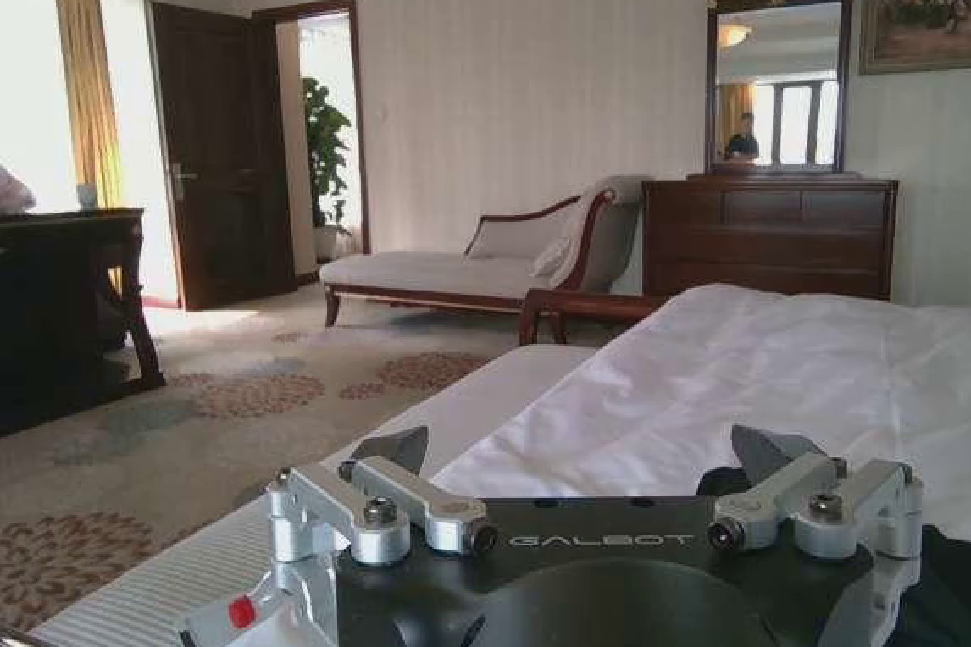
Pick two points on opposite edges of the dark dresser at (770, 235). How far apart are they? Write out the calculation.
True size ~ 110.9 cm
Edges: (644, 233), (891, 237)
Size in the image = sqrt((891 - 644)**2 + (237 - 233)**2) = 247 px
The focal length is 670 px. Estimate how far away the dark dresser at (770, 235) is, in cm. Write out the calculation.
Distance = focal length * true size / size in the image = 670 * 110.9 / 247 = 300.8 cm
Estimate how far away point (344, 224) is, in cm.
540.2
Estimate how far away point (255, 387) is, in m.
2.91
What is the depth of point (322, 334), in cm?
376.2
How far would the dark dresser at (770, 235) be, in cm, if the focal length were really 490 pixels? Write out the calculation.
Distance = focal length * true size / size in the image = 490 * 110.9 / 247 = 220.0 cm
